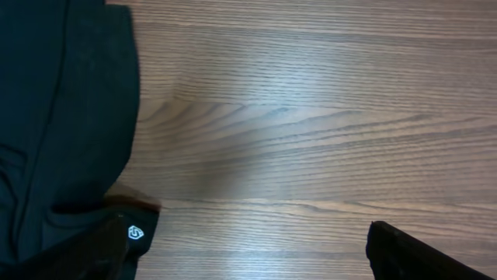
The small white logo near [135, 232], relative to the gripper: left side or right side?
left
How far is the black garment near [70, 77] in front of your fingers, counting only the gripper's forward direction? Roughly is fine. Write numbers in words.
eight inches
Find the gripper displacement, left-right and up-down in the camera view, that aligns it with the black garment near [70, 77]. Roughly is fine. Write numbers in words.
left eight inches / up zero inches
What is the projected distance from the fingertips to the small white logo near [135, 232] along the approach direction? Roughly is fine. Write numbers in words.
six inches
